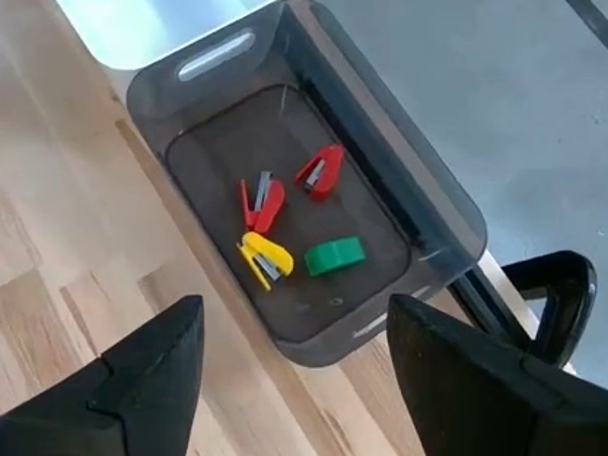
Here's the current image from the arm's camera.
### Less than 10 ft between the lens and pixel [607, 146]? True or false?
true

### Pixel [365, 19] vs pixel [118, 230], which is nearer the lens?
pixel [118, 230]

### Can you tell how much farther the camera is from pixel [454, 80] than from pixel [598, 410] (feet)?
4.4

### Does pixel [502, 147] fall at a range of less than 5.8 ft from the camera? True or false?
true

